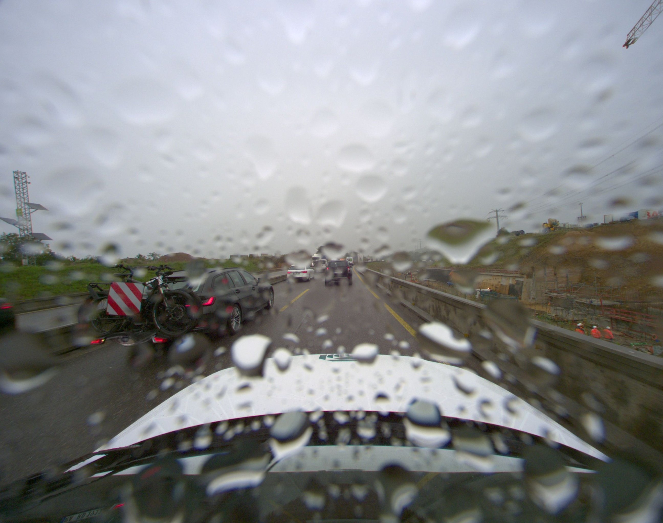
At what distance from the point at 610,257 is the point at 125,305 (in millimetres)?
73368

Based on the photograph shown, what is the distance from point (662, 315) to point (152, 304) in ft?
161

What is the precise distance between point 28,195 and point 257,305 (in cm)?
462

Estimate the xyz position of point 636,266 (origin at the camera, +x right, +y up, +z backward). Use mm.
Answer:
(53982, -1135, -44543)

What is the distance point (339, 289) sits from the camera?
1546cm

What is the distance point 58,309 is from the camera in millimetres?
3278

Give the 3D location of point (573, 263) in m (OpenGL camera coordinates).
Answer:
(49.01, -0.66, -51.22)

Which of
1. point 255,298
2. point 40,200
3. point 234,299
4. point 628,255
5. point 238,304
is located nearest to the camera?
point 40,200

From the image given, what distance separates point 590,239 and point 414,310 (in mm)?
70648

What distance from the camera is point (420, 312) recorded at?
6879 millimetres

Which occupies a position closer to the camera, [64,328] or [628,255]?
[64,328]

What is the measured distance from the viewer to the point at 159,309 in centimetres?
389

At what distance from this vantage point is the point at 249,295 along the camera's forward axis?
6134 mm

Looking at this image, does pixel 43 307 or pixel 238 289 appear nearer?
pixel 43 307

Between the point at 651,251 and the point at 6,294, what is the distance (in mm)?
74377

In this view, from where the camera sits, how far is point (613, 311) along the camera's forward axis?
31000mm

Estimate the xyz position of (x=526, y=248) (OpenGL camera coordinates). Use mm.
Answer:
(51547, 3184, -67140)

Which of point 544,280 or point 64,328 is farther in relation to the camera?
point 544,280

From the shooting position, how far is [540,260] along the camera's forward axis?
5539 cm

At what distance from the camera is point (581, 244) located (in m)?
53.4

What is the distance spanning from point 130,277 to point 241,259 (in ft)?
184

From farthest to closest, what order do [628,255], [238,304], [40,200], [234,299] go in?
[628,255] > [234,299] > [238,304] > [40,200]

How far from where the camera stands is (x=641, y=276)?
42.2 meters
